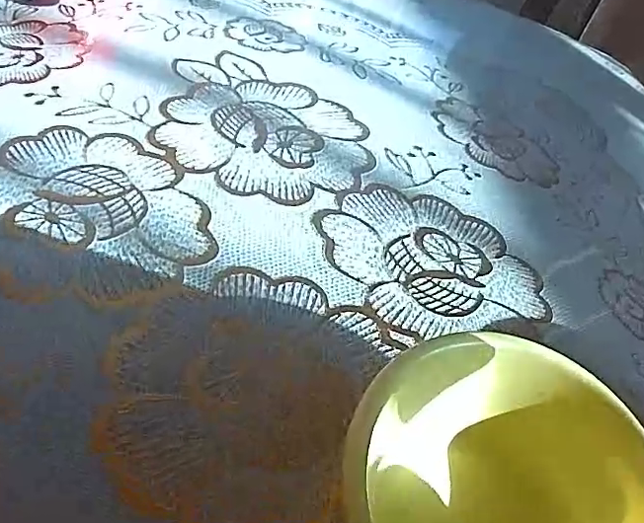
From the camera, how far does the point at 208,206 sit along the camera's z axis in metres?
0.25

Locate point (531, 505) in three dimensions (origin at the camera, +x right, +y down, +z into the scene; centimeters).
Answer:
(7.2, 8.1, 18.5)

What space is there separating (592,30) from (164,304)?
0.83 meters

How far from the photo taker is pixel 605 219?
1.193ft

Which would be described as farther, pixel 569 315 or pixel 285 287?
pixel 569 315

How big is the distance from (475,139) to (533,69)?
0.689 ft

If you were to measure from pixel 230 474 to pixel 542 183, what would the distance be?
28.1 centimetres

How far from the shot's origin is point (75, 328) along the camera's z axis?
0.627 feet

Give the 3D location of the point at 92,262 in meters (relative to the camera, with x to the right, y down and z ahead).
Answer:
(-0.084, -0.002, 0.213)

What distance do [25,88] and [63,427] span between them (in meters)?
0.20

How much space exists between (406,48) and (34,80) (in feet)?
0.90

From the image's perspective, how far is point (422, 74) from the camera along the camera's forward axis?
1.378ft

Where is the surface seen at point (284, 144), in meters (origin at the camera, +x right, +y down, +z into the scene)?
(-0.019, -0.059, 0.302)

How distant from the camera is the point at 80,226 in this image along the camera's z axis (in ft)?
0.73

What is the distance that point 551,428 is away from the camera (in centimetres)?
18.7

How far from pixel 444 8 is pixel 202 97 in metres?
0.36

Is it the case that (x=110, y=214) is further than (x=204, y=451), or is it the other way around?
(x=110, y=214)

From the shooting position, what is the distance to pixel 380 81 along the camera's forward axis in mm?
389

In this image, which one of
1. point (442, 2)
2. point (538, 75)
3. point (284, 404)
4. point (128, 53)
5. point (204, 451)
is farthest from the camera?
point (442, 2)

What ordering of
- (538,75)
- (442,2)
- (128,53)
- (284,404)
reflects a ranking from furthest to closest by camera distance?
(442,2) → (538,75) → (128,53) → (284,404)

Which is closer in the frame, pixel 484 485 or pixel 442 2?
pixel 484 485

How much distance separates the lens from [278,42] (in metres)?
0.39

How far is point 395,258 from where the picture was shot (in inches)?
10.42
